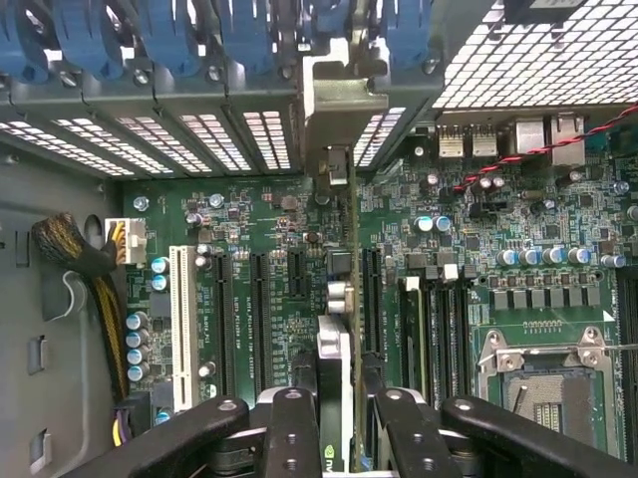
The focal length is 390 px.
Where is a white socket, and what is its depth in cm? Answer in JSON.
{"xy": [181, 330], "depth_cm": 20.4}
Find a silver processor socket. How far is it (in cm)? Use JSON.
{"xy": [543, 382], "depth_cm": 21.5}
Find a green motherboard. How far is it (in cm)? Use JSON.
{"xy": [270, 220], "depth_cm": 21.8}
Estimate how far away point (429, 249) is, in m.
0.22
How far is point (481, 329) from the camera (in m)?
0.22
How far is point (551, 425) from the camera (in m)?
0.21
